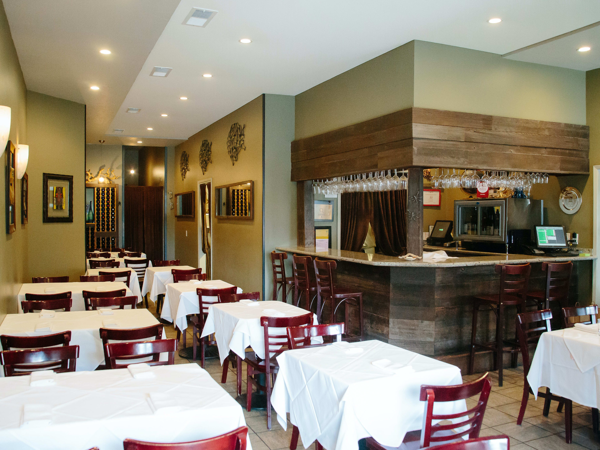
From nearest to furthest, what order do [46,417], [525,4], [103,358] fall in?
[46,417] < [103,358] < [525,4]

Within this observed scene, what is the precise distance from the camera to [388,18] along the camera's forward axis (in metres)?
4.49

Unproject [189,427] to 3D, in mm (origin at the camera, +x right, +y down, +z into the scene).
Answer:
(-461, 848, 2021)

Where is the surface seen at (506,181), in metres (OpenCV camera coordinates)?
(2.60, -0.54, 6.08)

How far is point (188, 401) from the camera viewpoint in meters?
2.18

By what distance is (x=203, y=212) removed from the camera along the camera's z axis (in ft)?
34.2

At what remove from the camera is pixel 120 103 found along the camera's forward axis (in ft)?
24.9

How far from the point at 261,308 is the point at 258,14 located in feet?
8.84

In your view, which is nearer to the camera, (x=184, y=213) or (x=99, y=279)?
(x=99, y=279)

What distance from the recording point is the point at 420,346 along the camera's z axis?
16.2 ft

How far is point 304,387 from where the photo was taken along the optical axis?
2.68m

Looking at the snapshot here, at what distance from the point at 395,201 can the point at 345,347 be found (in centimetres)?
564

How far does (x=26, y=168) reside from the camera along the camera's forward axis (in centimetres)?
585

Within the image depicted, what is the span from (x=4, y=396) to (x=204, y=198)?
8302 mm

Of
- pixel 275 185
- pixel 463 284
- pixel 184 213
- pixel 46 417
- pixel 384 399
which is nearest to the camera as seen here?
pixel 46 417

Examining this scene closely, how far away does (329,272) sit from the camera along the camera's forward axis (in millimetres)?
5297

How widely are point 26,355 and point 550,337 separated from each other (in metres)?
3.46

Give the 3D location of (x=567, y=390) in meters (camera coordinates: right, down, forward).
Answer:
(1.88, 1.16, 3.40)

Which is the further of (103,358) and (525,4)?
(525,4)

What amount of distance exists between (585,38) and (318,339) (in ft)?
13.6

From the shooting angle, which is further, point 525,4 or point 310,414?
point 525,4

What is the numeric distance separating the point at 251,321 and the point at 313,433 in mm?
1457

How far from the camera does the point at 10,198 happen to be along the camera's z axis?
4.49 meters
